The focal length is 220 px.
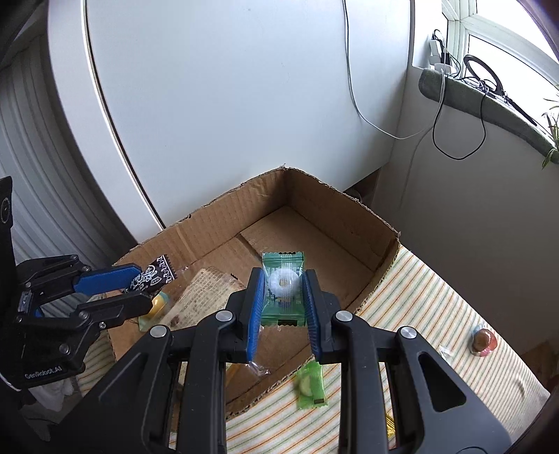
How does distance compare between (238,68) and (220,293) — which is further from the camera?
(238,68)

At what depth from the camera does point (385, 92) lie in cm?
38.3

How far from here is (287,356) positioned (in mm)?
165

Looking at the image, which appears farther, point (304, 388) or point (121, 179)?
point (121, 179)

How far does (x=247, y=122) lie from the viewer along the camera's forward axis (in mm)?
249

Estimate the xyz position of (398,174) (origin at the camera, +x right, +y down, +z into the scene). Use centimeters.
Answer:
(36.1, -14.2, 57.6)

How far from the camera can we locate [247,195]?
0.248 m

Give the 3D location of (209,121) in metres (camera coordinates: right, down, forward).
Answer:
(-0.081, -0.113, 0.216)

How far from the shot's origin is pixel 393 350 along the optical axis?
0.202 feet

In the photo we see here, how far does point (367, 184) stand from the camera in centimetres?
67.9

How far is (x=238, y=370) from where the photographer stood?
0.153 m

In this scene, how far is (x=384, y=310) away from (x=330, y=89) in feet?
1.063

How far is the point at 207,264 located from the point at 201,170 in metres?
0.115

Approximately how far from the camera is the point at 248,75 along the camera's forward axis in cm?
20.8

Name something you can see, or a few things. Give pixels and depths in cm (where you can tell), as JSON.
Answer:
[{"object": "cardboard box", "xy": [353, 224], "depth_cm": 21.9}, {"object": "green ring-candy packet", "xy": [283, 279]}]

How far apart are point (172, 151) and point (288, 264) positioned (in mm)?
181

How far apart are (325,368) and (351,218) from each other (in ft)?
0.501

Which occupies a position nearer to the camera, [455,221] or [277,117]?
[277,117]
